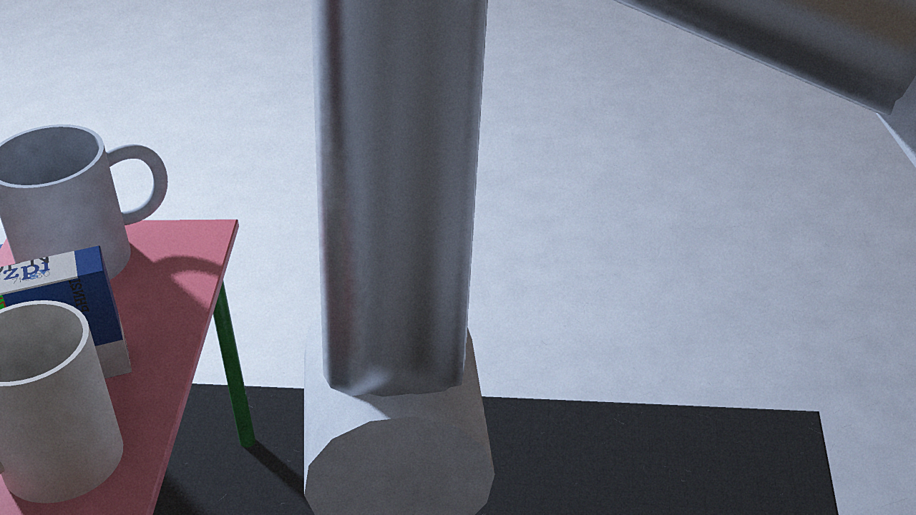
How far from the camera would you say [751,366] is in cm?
197.5

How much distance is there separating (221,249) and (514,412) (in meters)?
0.28

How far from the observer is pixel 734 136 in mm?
2527

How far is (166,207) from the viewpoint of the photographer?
239.8 cm

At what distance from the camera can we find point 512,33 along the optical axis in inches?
115.37

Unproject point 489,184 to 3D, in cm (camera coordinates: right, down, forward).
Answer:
(6.2, -14.6, 242.0)

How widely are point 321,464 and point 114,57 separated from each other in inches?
96.86

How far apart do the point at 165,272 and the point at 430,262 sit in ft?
0.95

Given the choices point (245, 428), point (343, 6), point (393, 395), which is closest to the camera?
point (343, 6)

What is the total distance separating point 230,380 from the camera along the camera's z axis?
2.995 ft

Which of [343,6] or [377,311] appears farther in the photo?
[377,311]

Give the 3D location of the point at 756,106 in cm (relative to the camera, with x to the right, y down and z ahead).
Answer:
(64.9, -32.7, 261.9)

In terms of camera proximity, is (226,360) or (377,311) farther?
(226,360)

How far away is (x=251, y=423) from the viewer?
94.8cm

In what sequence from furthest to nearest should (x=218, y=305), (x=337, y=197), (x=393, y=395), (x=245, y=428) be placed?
(x=245, y=428)
(x=218, y=305)
(x=393, y=395)
(x=337, y=197)

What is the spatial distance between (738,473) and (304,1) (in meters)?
2.43

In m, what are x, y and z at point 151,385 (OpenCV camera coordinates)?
(-0.185, 0.078, 0.729)

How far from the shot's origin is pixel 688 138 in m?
2.53

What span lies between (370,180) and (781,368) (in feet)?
5.03

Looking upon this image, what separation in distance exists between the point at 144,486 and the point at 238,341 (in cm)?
142.1

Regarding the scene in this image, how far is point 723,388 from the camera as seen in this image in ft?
6.35

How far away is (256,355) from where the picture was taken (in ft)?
6.69

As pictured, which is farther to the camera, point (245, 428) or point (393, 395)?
point (245, 428)
